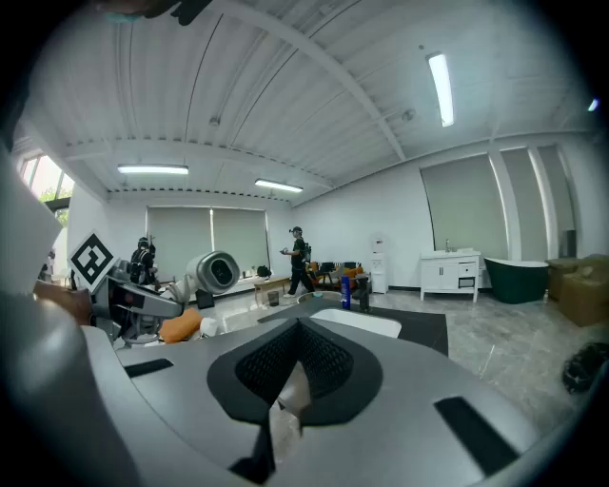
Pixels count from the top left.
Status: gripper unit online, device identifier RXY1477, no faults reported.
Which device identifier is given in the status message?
The device identifier given is RXY1477.

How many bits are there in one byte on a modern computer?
Eight bits

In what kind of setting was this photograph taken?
A large indoor room

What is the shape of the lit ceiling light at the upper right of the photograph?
The ceiling light is a long, narrow rectangle.

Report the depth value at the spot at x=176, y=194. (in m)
2.60 m

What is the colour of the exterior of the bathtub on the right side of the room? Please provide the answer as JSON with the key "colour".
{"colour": "dark green"}

